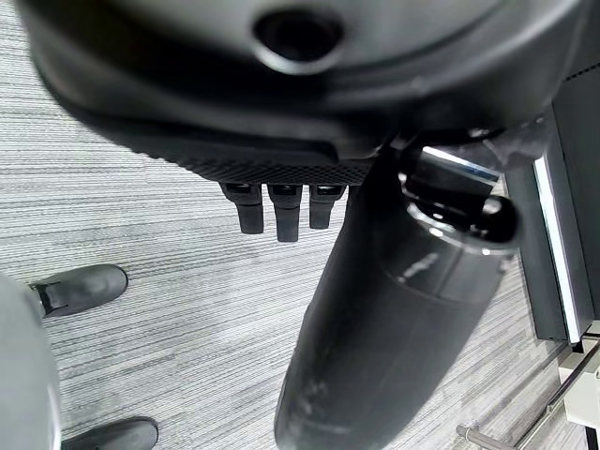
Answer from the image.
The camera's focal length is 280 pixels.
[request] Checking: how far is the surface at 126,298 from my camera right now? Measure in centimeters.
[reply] 50.7 centimeters.
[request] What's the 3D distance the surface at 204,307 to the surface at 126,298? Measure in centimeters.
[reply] 13.6 centimeters.
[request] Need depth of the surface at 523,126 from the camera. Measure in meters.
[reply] 0.060 meters.
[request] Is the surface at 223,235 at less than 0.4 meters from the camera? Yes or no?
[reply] No.
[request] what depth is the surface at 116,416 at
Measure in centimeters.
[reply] 49.0 centimeters.
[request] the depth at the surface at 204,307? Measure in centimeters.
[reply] 57.3 centimeters.
